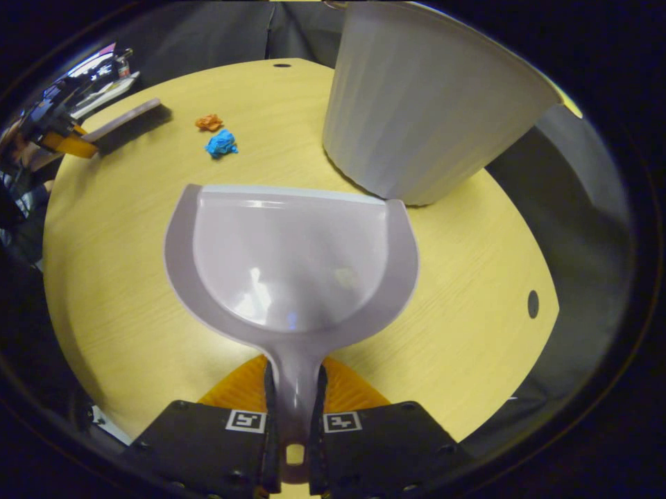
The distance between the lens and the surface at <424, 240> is 25.8 centimetres.
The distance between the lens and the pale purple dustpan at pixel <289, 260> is 18.5 centimetres.
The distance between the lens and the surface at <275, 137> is 26.4 centimetres.
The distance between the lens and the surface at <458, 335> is 22.6 centimetres.
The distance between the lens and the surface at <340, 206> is 21.1 centimetres.
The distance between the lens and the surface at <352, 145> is 19.1 centimetres.
